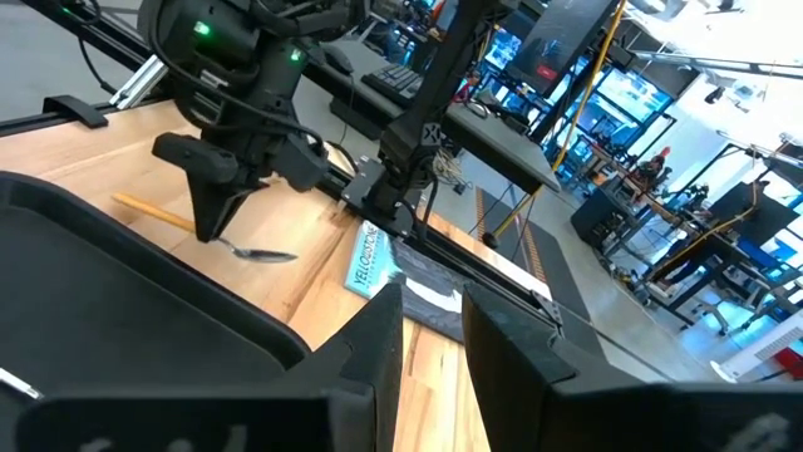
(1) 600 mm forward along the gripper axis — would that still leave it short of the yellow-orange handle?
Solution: No
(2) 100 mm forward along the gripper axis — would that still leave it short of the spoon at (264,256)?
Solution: Yes
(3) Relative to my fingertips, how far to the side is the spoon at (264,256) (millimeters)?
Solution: 168 to the left
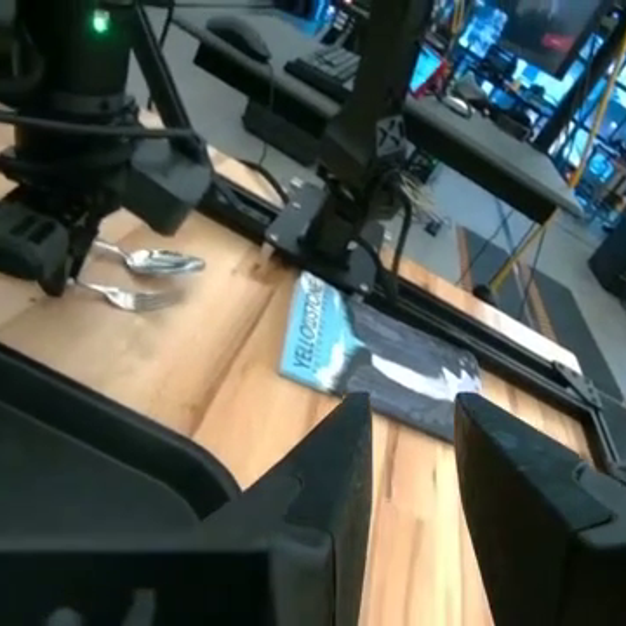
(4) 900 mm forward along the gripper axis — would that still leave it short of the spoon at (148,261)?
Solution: No
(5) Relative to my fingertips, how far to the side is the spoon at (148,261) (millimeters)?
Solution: 194 to the left
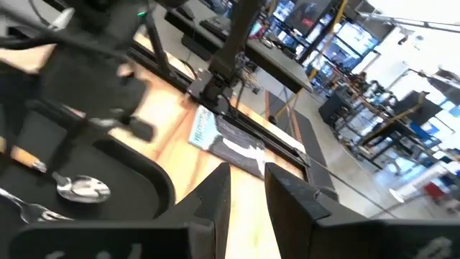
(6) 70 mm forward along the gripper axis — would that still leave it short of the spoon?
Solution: Yes
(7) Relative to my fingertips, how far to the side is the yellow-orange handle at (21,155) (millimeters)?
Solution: 276 to the left
